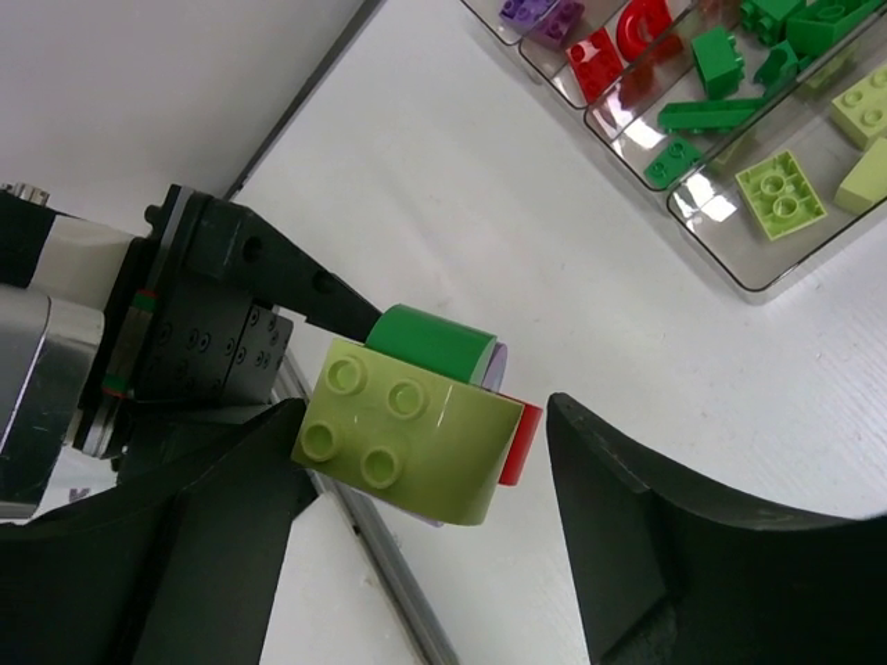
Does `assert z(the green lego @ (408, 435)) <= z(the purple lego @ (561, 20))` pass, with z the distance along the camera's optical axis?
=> yes
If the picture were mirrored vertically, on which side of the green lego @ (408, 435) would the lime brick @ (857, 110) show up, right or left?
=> right
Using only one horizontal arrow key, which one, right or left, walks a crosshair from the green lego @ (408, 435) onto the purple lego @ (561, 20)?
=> right
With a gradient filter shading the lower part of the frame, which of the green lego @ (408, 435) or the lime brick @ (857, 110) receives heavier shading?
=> the green lego
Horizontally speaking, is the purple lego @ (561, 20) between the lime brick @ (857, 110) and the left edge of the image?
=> yes
